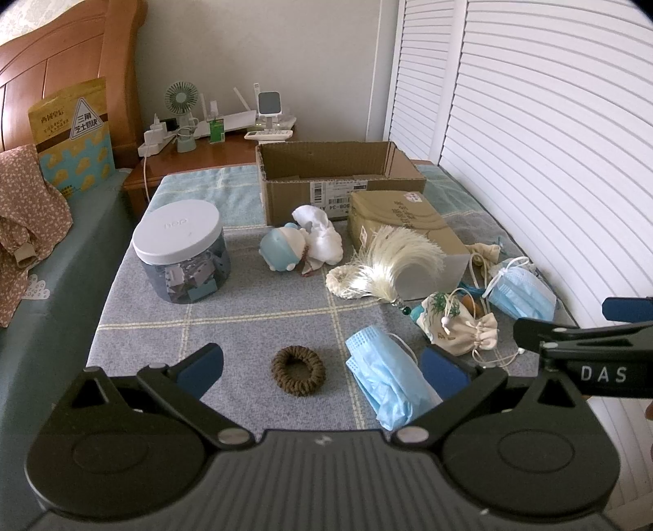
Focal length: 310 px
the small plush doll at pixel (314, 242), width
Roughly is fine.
About 6 cm.
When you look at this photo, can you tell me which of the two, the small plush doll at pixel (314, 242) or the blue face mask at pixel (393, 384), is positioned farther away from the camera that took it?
The small plush doll.
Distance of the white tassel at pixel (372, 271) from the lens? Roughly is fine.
About 27 cm.
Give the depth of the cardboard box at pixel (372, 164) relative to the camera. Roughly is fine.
About 50 cm.
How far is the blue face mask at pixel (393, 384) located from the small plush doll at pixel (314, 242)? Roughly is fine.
About 18 cm.
